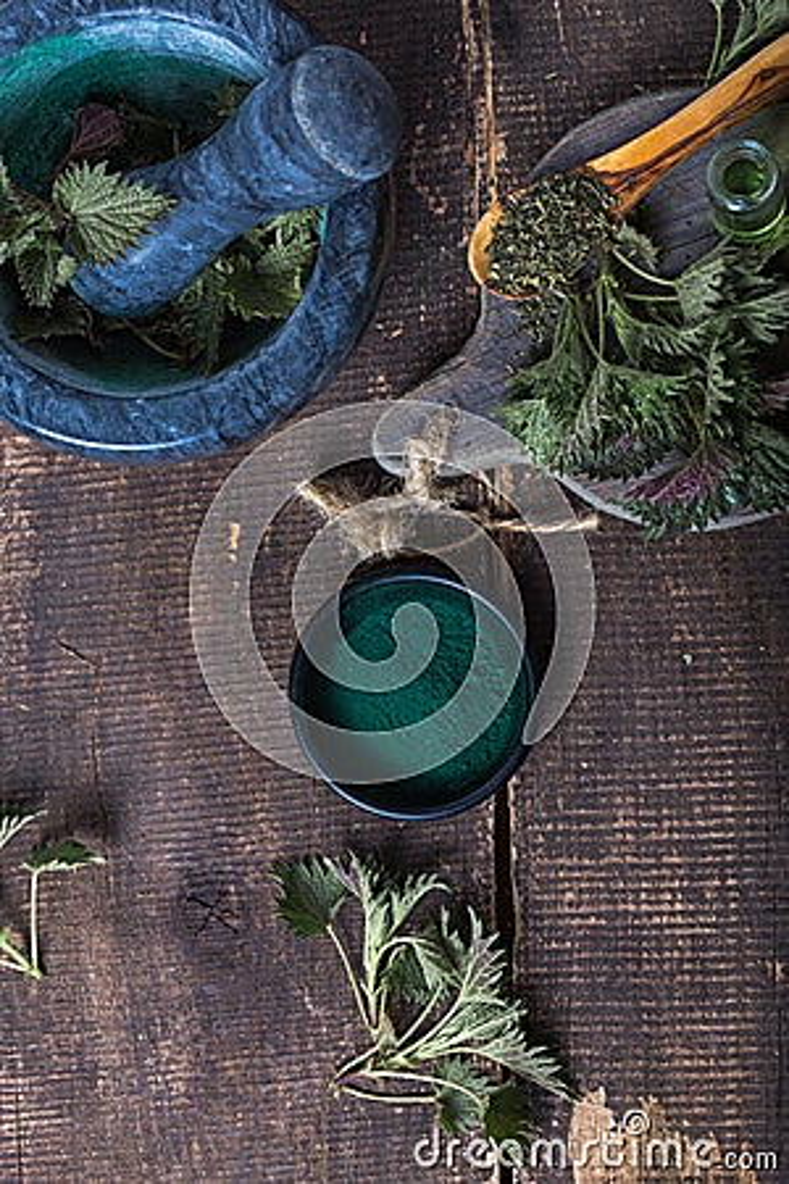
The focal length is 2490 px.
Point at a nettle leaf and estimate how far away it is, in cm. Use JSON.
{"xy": [106, 211], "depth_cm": 76.3}
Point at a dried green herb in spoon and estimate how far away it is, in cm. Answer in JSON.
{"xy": [550, 235], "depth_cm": 83.8}
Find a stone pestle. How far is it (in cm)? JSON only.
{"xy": [256, 174], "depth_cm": 73.2}
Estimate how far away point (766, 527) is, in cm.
88.4
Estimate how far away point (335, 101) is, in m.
0.70
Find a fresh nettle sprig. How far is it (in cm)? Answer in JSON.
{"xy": [422, 998], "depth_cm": 88.8}
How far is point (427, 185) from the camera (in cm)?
88.4
